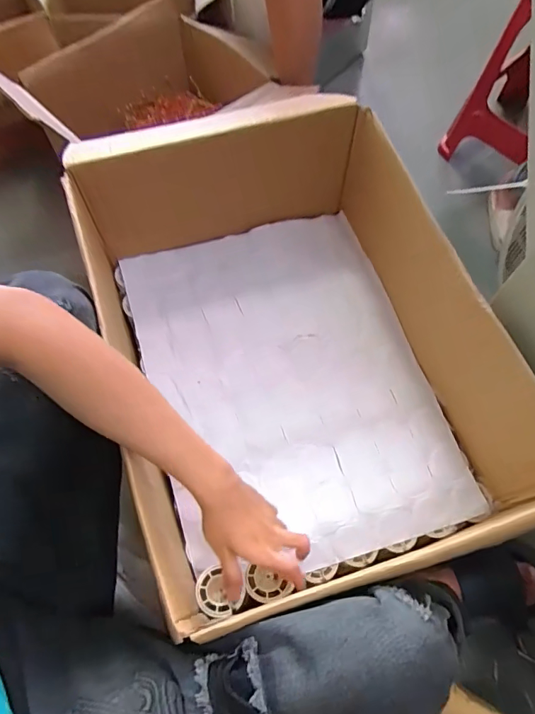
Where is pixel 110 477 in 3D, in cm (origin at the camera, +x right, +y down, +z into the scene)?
(-17.8, 14.1, 49.6)

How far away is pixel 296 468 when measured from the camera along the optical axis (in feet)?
1.95

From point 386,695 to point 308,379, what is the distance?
42.9 centimetres

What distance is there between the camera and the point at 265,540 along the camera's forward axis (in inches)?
17.48

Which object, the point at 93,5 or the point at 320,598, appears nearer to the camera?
the point at 320,598

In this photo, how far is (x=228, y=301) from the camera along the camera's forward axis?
0.71 metres

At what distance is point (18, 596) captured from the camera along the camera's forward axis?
48.3cm

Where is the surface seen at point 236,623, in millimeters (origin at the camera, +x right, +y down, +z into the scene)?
(-26, 228, 351)

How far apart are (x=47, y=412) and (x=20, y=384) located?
0.04 meters

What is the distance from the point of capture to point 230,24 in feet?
4.52

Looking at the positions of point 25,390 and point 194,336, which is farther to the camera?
point 194,336

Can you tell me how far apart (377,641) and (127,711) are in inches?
8.61

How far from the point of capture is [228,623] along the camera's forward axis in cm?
35.1

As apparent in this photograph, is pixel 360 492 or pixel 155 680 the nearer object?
pixel 155 680

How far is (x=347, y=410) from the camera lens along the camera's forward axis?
0.64 meters

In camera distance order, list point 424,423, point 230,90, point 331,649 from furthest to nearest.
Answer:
point 230,90 > point 424,423 > point 331,649

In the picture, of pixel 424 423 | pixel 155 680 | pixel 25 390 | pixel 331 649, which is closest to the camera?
pixel 331 649

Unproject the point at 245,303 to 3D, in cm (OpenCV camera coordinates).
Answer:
(-3.4, -7.5, 71.4)

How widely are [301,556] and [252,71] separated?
1.18m

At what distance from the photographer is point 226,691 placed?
315 mm

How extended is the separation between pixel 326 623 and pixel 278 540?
14.3cm

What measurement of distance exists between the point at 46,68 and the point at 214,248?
709mm

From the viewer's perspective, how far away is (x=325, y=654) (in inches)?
12.13
